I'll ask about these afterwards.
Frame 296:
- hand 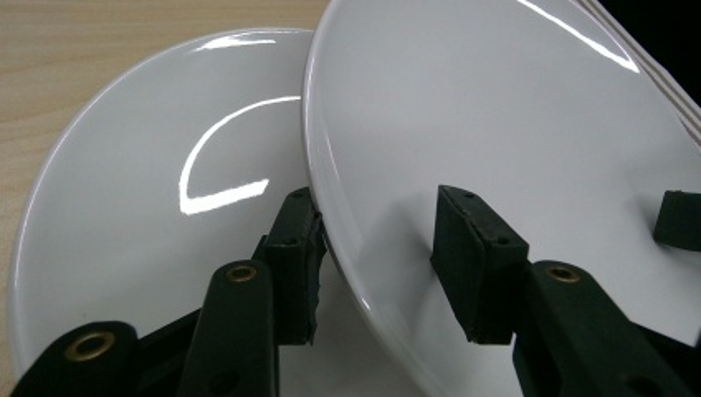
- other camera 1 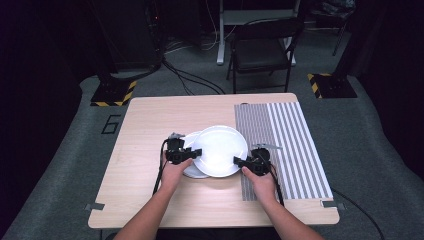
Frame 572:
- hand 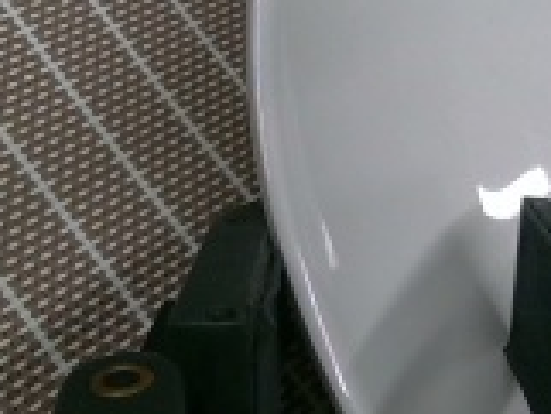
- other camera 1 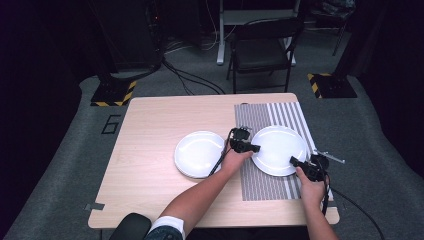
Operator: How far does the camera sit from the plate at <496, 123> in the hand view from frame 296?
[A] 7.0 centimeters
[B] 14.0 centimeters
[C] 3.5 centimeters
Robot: B
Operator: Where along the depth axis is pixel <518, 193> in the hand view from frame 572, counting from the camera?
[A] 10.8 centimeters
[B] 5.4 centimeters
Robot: A
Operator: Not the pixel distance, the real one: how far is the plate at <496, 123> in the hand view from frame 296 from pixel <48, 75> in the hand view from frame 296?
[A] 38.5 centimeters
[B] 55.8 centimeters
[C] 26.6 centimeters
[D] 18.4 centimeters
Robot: D
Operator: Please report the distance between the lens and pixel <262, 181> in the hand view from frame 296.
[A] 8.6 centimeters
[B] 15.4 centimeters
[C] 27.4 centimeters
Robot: B
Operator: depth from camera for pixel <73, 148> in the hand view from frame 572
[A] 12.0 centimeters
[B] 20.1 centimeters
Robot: A
